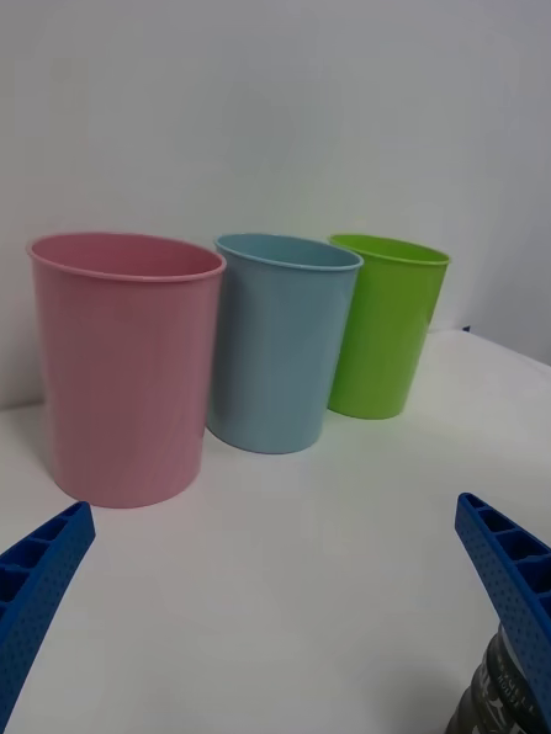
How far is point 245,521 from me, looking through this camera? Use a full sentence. Seen from the camera, point 245,521 lies at a depth of 45.4 cm.
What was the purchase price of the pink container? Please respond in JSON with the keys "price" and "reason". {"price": null, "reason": "The price cannot be determined from the photo."}
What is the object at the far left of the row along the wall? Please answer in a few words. A pink, open-topped bin.
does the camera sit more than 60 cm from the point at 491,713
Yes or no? No.
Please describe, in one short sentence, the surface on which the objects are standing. The objects are standing on a smooth white surface.
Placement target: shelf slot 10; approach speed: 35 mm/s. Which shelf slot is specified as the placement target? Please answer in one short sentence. The specified placement target is shelf slot 10.
